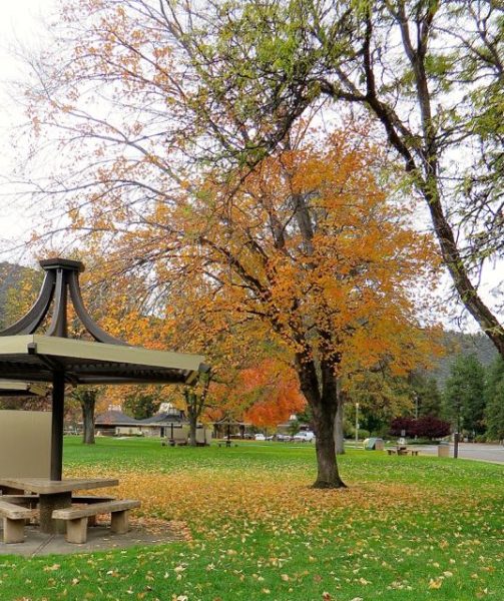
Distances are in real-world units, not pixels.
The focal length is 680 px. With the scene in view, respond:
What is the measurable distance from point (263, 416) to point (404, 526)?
1236 inches

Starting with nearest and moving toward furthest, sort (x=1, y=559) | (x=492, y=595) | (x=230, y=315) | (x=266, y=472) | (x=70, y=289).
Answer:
(x=492, y=595), (x=1, y=559), (x=70, y=289), (x=230, y=315), (x=266, y=472)

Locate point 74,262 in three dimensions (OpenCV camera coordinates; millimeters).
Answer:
(-2476, -525, 9492)

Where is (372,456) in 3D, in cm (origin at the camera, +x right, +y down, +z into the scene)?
(595, 771, 3366)

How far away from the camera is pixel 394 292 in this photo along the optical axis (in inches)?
543

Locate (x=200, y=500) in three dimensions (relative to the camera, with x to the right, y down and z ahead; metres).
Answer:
(-0.98, 3.85, 13.09)

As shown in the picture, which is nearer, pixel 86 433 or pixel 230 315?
pixel 230 315

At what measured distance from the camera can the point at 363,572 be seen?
267 inches

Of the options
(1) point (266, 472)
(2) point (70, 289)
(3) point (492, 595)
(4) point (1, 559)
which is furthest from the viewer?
(1) point (266, 472)

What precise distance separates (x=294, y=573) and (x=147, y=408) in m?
70.6

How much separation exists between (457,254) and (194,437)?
33.2 m

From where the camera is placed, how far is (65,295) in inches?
368

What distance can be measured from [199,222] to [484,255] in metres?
4.89

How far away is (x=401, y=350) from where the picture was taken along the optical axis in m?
16.0

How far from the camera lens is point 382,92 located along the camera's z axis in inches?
414

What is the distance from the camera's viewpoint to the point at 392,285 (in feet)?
43.7

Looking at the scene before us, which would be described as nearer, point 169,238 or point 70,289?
point 70,289

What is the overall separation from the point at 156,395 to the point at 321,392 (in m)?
19.7

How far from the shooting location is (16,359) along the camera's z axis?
28.2 feet

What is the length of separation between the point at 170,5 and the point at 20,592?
9.57m

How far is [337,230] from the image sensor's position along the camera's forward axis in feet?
44.8

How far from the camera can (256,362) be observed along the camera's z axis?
18.8 metres

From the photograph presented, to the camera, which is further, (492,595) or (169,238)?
(169,238)
